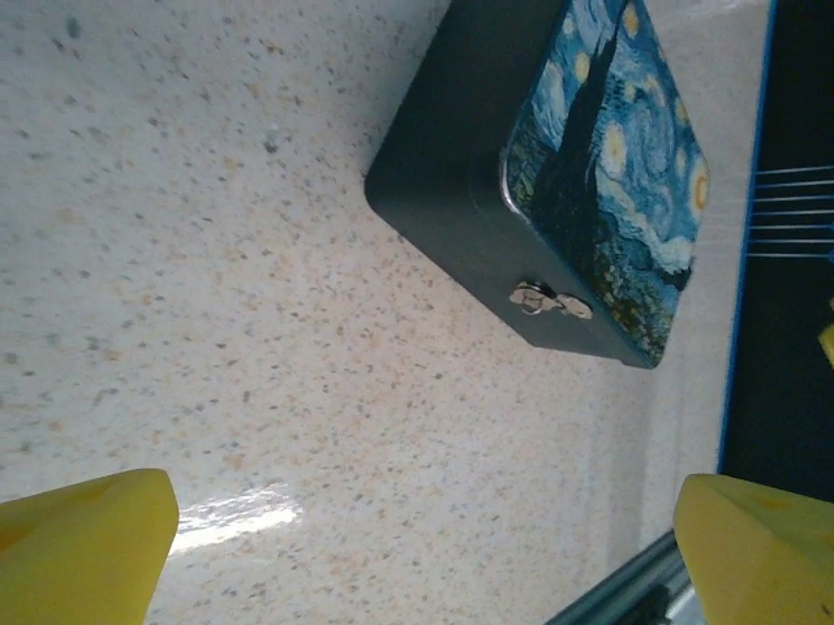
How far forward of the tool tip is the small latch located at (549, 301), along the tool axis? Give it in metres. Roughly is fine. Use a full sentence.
The along-axis distance from the fingertips to the small latch located at (549, 301) works out to 0.14 metres.
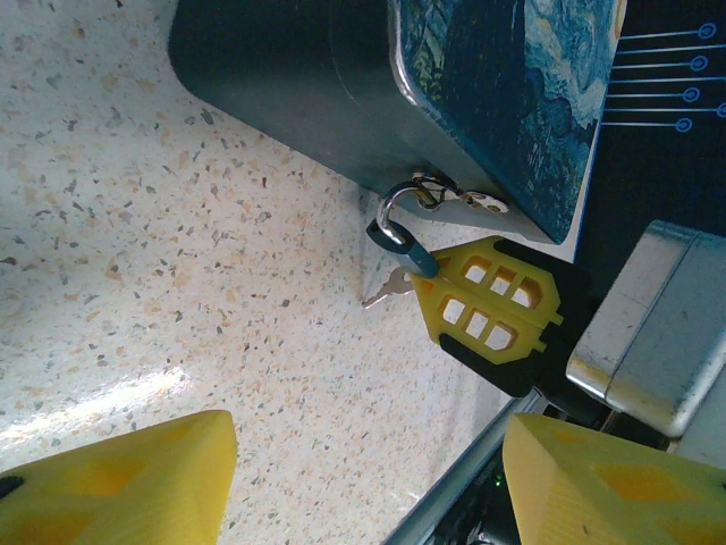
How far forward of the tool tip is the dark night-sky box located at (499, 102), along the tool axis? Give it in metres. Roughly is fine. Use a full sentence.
The along-axis distance from the fingertips to the dark night-sky box located at (499, 102) works out to 0.05 metres.
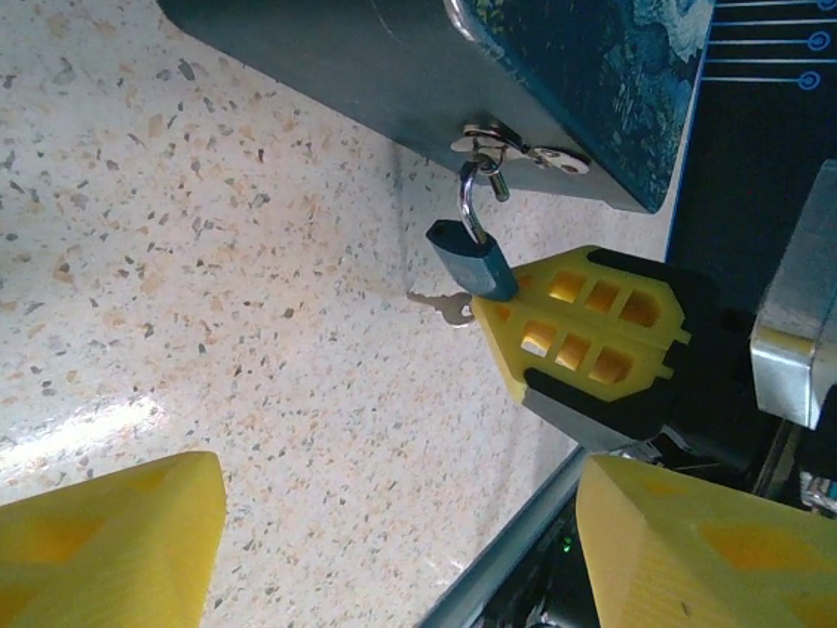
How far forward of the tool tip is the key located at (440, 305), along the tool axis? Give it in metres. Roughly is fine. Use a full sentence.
The along-axis distance from the fingertips to the key located at (440, 305) works out to 0.12 metres.
